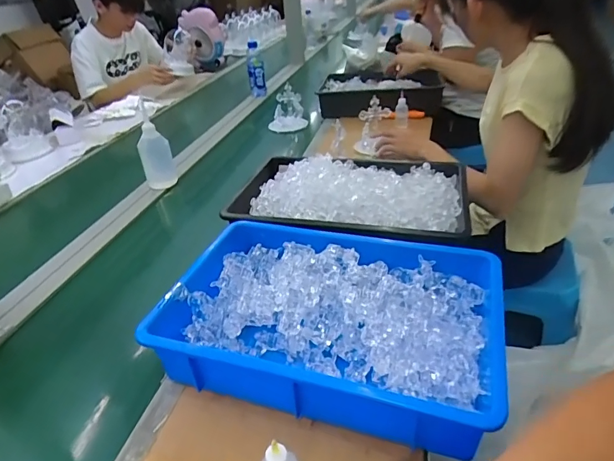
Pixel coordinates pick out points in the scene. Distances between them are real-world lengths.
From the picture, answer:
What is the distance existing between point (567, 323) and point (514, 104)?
63.1 cm

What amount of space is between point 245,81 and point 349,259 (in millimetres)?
2139

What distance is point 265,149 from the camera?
1.749m

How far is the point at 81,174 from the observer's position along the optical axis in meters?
1.397

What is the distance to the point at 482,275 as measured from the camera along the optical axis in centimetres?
58.5

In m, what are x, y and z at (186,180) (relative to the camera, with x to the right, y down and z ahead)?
(-0.329, -0.137, 1.158)

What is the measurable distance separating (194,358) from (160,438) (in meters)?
0.104

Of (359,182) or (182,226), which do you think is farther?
(182,226)

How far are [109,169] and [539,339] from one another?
143.6 centimetres

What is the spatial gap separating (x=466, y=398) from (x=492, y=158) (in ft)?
1.857

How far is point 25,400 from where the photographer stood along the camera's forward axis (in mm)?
795

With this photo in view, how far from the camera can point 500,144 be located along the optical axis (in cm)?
84.2

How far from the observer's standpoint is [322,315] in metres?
0.576

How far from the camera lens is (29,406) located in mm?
805

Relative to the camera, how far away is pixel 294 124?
146.4 cm

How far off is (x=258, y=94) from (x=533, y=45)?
4.510ft

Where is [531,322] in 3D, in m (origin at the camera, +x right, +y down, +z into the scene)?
(0.588, 0.240, 1.111)

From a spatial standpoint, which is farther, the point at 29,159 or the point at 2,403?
the point at 29,159

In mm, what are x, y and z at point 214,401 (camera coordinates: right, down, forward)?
(-114, 211, 523)

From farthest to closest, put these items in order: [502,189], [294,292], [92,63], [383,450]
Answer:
[92,63] → [502,189] → [294,292] → [383,450]

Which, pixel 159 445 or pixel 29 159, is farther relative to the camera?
pixel 29 159

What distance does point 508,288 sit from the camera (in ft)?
3.456

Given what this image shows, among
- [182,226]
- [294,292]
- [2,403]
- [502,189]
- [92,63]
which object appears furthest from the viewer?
[92,63]
